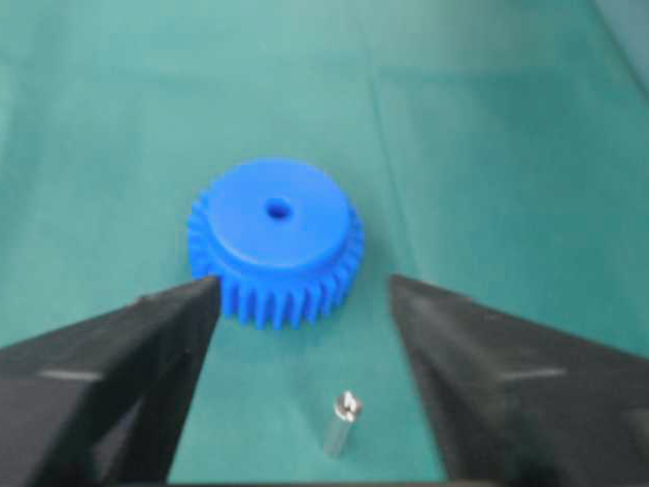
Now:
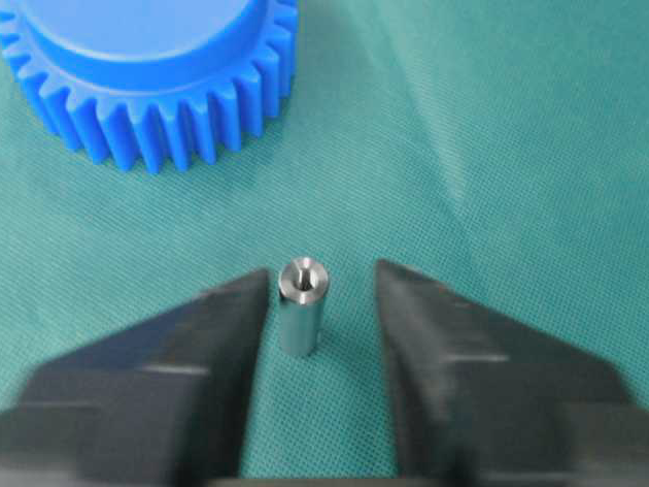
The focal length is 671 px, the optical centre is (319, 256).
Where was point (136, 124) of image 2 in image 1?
[257, 299]
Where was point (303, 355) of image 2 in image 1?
[336, 454]
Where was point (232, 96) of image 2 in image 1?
[318, 293]
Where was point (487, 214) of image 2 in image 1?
hidden
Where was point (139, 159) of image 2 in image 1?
[252, 318]
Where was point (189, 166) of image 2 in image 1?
[281, 328]
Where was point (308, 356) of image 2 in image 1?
[339, 455]
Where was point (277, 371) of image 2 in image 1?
[318, 464]
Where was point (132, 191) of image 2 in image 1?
[245, 337]
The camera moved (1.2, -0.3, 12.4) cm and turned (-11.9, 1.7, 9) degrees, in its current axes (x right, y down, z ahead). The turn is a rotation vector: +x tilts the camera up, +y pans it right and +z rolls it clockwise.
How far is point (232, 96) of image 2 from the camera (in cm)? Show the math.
In image 1: (318, 293)
Lens distortion: small
Corrected for the turn = (318, 293) rotated by (11.9, -1.7, -9) degrees = (293, 155)
Disparity in x = 293 - 232 = 61 px
Pixels from centre = 293 - 319 = -26 px
Depth = (focal length * move right - pixels from centre * move ahead) / disparity = (671 * 1.2 - (-26) * 12.4) / 61 = (805.2 - (-322.4)) / 61 = 1127.6 / 61 = 18.5 cm
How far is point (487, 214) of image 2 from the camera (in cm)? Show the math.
In image 1: hidden, so can't triangulate
Depth: about 20.1 cm
